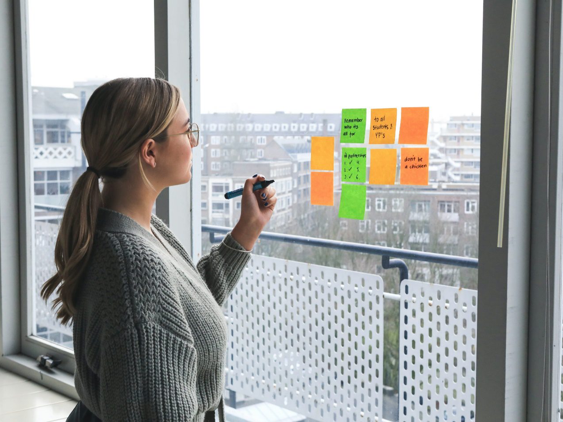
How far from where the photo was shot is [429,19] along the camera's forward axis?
1.49 m

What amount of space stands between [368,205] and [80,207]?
0.77 metres

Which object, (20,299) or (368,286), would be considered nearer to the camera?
(368,286)

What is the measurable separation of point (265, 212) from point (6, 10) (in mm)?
1863

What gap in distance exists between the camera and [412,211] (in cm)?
152

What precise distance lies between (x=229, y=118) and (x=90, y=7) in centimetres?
88

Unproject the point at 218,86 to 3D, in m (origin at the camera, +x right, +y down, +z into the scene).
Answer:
(-0.21, -0.42, 2.06)

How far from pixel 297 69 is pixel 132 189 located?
834 mm

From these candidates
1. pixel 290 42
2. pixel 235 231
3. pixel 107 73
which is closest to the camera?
pixel 235 231

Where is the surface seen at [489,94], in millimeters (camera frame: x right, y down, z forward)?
(410, -229, 1183)

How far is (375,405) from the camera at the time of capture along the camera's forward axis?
1714 mm

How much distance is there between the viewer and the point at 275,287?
202 centimetres

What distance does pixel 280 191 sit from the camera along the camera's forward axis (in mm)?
1855

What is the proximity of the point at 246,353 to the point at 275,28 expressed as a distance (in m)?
1.11

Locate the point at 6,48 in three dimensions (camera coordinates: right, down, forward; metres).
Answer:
(-1.19, -0.70, 2.65)

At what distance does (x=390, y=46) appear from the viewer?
1.57m

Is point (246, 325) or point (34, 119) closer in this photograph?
point (246, 325)

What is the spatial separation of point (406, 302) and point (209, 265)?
543 mm

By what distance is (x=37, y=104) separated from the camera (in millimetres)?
2653

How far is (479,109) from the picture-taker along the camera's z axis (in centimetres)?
127

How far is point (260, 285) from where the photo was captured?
6.83ft

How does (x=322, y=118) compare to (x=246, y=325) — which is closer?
(x=322, y=118)

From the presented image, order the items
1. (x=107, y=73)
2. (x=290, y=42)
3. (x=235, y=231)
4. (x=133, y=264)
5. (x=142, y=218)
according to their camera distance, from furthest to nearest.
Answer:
(x=107, y=73) → (x=290, y=42) → (x=235, y=231) → (x=142, y=218) → (x=133, y=264)
